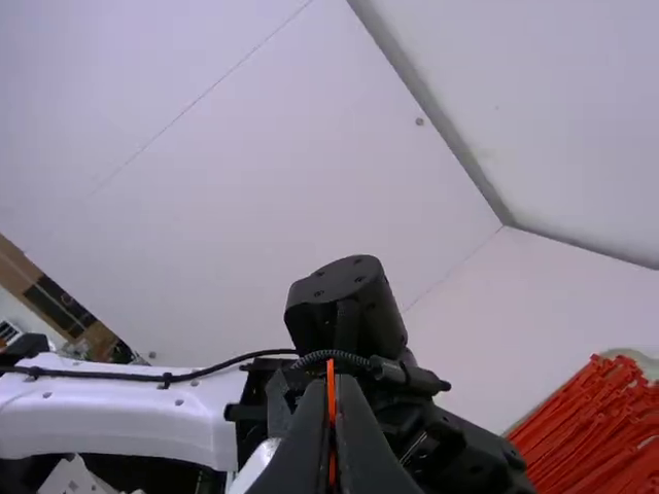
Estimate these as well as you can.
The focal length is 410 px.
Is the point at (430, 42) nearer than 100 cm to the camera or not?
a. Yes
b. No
a.
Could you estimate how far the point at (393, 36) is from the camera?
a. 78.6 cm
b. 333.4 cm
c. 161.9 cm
a.
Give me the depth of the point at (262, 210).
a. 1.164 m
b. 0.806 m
b.
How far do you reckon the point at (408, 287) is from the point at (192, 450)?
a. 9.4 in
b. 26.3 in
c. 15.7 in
b.
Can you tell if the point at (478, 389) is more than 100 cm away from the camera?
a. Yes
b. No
b.
